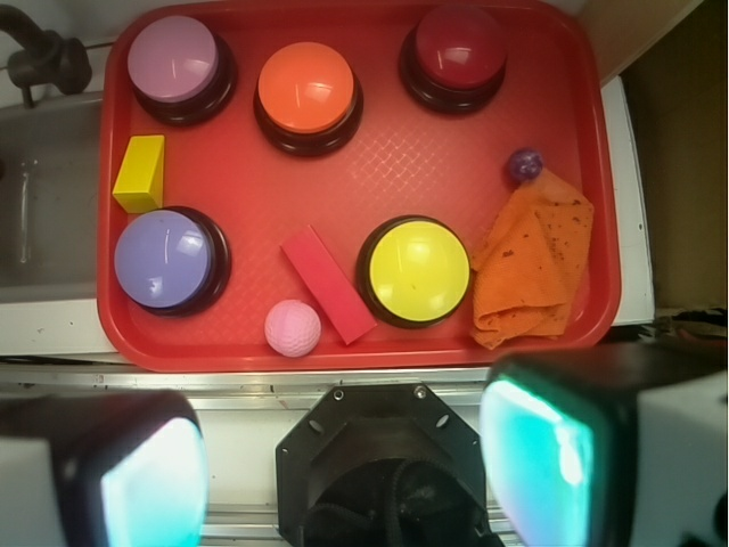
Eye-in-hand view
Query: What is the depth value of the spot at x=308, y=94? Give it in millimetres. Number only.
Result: 267
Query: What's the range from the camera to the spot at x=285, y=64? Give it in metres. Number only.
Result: 0.268
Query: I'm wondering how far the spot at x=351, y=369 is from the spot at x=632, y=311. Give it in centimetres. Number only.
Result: 24.3
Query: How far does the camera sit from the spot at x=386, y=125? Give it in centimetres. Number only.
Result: 30.2
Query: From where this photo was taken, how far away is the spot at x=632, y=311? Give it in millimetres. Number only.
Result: 304
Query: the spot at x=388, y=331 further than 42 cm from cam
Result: No
